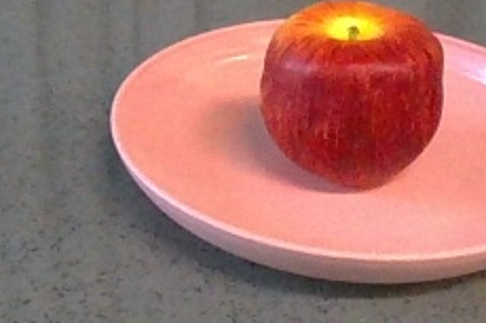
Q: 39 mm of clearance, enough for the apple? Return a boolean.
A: false
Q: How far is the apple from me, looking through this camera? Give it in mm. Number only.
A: 303
